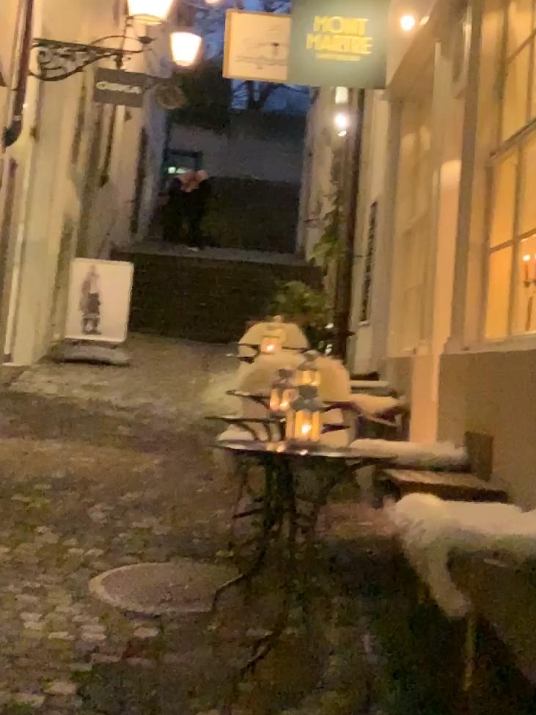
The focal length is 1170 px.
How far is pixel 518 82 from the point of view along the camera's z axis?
4.14m

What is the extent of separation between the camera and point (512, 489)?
390cm

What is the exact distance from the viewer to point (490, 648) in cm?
376

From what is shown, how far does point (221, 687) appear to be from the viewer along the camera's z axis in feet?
12.5

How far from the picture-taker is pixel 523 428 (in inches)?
152

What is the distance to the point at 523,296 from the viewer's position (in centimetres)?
394

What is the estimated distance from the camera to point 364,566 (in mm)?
4829
